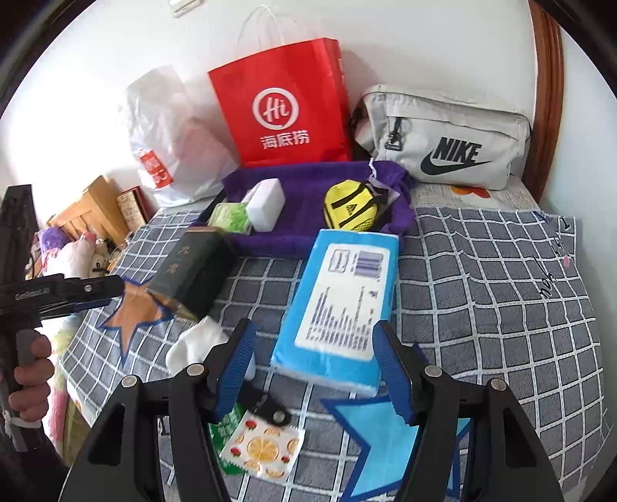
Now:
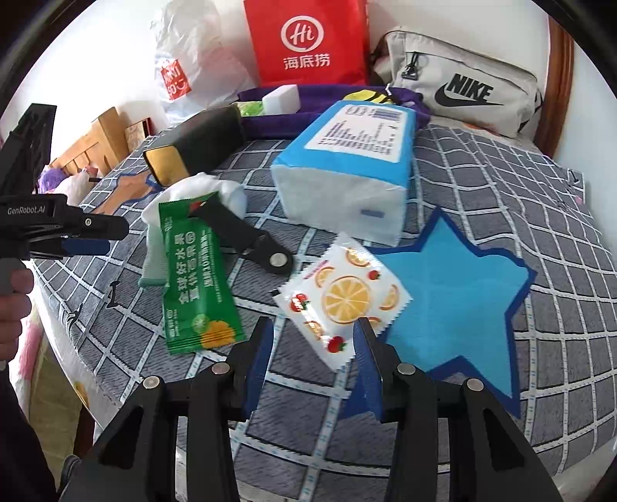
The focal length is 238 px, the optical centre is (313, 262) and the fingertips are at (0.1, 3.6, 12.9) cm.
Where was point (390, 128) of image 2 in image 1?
[370, 297]
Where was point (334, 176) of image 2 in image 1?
[321, 378]
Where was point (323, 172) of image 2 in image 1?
[312, 375]
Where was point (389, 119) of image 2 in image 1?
[370, 276]
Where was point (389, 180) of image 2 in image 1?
[366, 383]
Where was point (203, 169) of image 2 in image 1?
[207, 304]
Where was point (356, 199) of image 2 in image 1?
[340, 385]
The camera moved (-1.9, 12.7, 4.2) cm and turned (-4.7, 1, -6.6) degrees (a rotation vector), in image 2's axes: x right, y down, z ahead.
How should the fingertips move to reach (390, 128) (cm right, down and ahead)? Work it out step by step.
Match in image 1: (370, 297)
Lens distortion: too large to triangulate
Estimated depth: about 16.2 cm
Right of the camera: about 6.2 cm
Down from the camera: about -10.8 cm
From the fingertips = (right, down, depth) - fingertips = (6.2, -10.8, 16.2) - (0.1, 3.6, 12.9) = (6.1, -14.4, 3.3) cm
If I closed now, would that point be between the fingertips? no
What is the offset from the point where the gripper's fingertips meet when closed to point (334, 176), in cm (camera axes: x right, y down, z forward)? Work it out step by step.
Match in image 1: (321, 378)
Lens distortion: too large to triangulate
Estimated depth: about 13.5 cm
Right of the camera: about 1.2 cm
Down from the camera: about -5.2 cm
From the fingertips = (right, down, depth) - fingertips = (1.2, -5.2, 13.5) - (0.1, 3.6, 12.9) = (1.1, -8.8, 0.6) cm
If I closed now, would that point be between the fingertips? no
